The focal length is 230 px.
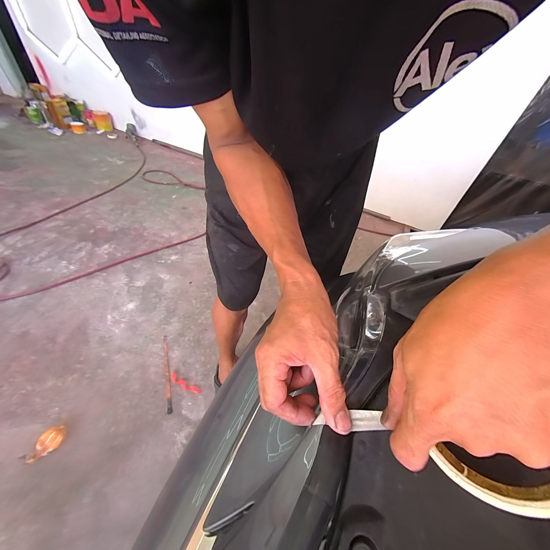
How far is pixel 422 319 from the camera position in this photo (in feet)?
0.51

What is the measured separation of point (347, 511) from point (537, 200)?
2.30 m

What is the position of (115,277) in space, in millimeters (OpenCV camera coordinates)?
(-856, 14, 1250)

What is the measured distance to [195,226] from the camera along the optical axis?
1601 mm

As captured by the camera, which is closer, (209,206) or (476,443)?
(476,443)

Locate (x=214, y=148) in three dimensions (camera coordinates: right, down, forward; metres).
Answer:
(-0.078, -0.165, 0.302)

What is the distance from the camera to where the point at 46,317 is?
108.0cm

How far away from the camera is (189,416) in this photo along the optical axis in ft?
2.68

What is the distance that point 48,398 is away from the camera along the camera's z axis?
2.759ft

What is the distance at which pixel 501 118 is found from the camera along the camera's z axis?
149.5 centimetres

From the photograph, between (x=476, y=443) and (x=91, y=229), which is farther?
(x=91, y=229)

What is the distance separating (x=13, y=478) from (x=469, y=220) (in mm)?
2770

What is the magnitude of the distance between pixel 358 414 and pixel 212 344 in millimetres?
884

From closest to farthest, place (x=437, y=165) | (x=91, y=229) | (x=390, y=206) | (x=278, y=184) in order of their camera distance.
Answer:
(x=278, y=184), (x=91, y=229), (x=437, y=165), (x=390, y=206)

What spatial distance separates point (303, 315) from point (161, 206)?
189.4 cm

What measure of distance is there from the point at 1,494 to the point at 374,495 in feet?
3.64

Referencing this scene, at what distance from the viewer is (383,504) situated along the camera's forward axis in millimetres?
177

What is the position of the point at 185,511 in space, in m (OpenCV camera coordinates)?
(-0.115, 0.305, 0.299)

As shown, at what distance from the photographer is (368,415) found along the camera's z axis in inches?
8.39

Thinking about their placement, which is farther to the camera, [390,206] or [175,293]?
[390,206]

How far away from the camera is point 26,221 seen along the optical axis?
162.2 cm

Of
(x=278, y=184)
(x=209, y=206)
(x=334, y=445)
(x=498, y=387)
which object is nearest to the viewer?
(x=498, y=387)

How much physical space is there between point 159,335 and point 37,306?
2.123 ft
